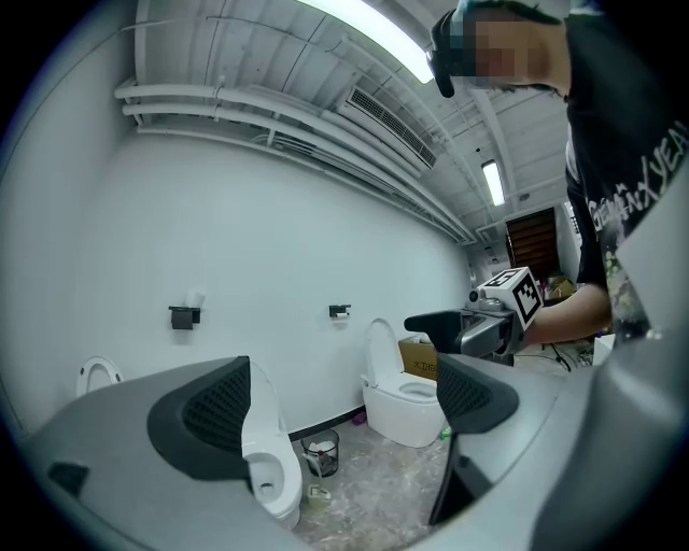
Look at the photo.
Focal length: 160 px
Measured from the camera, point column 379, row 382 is 44.1 inches away.
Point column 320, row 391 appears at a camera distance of 45.4 inches.
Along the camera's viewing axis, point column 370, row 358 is 45.6 inches out.
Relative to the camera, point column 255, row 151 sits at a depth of 47.6 inches.
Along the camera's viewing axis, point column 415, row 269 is 87.7 inches out.
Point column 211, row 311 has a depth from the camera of 33.9 inches.
